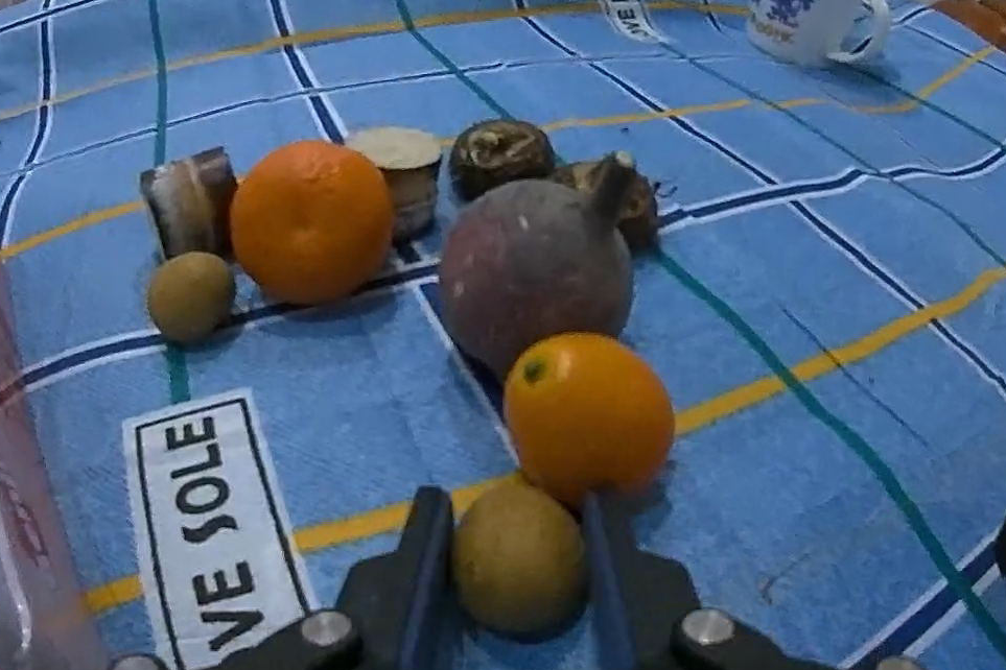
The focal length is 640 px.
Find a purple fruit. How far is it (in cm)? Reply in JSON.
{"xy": [533, 266], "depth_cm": 13.8}
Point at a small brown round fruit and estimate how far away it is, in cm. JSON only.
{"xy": [190, 294], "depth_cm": 15.8}
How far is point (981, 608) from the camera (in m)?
0.119
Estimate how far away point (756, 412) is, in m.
0.160
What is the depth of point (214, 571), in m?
0.118
